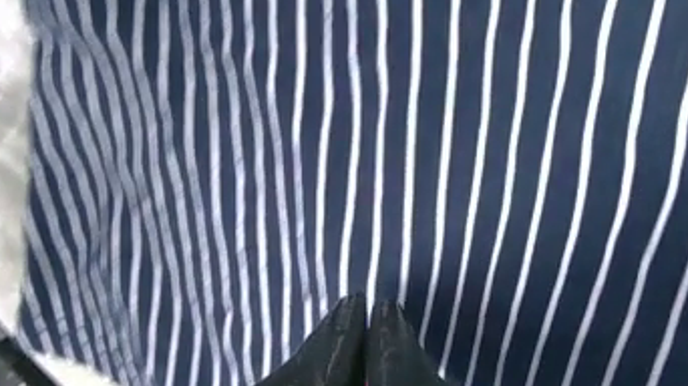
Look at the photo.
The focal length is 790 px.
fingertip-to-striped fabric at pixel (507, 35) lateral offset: right by 2 cm
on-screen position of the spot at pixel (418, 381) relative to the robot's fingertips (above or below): below
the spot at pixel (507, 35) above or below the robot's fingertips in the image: above
